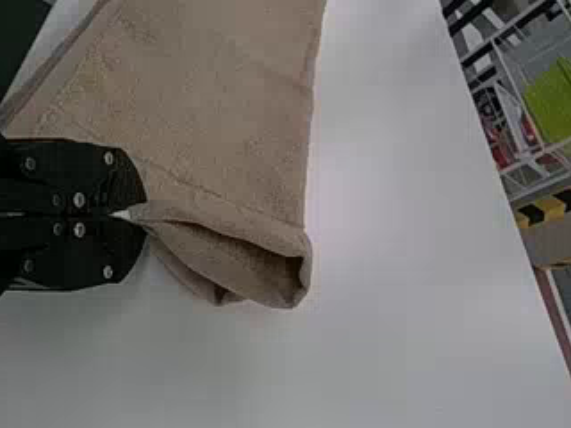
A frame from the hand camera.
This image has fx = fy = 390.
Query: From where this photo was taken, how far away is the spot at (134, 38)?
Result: About 26.7 centimetres
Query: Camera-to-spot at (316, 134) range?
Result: About 35.3 centimetres
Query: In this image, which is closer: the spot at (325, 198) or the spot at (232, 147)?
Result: The spot at (232, 147)
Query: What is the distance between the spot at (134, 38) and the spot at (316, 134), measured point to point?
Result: About 16.7 centimetres
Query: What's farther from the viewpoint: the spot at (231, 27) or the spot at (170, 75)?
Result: The spot at (231, 27)
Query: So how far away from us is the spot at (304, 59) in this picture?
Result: About 37.0 centimetres
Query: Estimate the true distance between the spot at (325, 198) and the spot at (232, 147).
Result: About 9.4 centimetres
